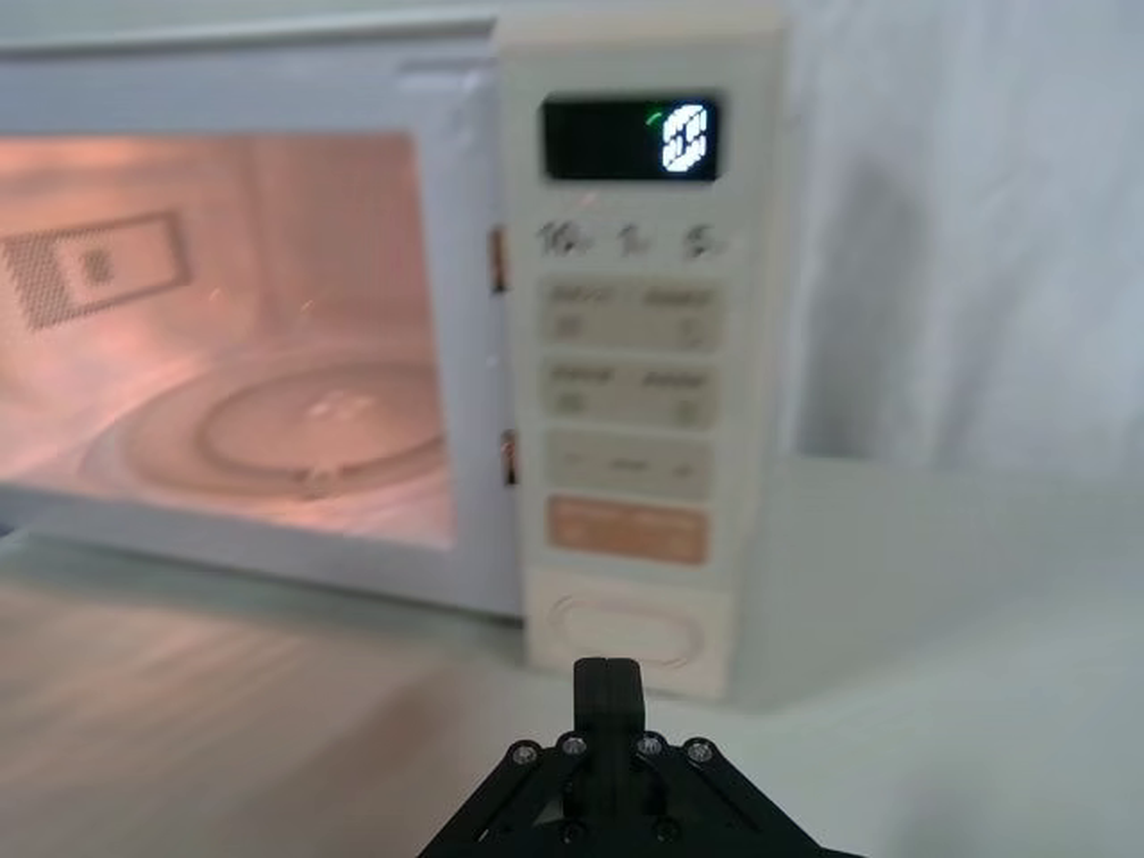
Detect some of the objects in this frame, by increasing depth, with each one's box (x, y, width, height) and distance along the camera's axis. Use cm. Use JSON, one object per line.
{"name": "white microwave oven", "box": [0, 7, 783, 685], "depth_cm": 23.5}
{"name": "glass turntable plate", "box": [86, 354, 357, 146], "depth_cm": 42.7}
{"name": "white curtain", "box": [783, 0, 361, 479], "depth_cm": 50.5}

